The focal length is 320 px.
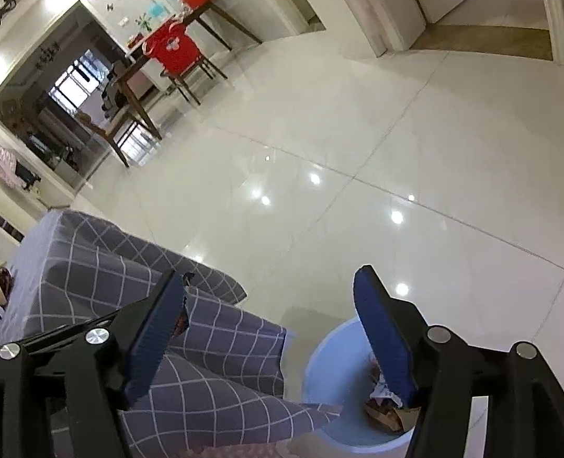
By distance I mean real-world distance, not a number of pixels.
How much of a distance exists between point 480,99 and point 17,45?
4952 millimetres

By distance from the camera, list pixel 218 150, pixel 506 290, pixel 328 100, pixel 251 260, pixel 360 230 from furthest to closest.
pixel 218 150
pixel 328 100
pixel 251 260
pixel 360 230
pixel 506 290

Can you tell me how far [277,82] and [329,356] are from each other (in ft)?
6.223

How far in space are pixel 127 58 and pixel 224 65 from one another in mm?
1740

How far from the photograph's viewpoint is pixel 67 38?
10.731 ft

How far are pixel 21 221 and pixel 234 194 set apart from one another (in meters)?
3.430

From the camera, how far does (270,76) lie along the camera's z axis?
6.956ft

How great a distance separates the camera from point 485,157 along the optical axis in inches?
32.83

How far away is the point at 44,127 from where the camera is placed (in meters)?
3.701

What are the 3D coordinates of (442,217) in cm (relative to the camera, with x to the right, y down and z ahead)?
(45.9, -2.2, 83.4)

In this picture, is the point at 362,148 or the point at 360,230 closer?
the point at 360,230

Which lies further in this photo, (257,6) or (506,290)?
(257,6)

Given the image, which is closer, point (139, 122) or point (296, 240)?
point (296, 240)

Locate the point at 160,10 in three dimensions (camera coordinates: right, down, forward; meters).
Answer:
(-1.627, -2.908, 3.359)

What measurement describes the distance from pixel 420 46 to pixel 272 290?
4.448ft

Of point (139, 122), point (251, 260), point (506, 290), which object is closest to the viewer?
point (506, 290)

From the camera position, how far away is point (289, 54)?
220.3 centimetres

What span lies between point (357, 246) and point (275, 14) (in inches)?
88.82

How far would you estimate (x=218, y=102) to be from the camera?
7.897ft

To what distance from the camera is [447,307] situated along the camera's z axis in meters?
0.697

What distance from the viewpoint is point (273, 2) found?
2.129 m

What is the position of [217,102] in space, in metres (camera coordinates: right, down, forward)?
(-0.519, -1.024, 2.424)

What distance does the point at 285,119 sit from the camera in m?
1.637
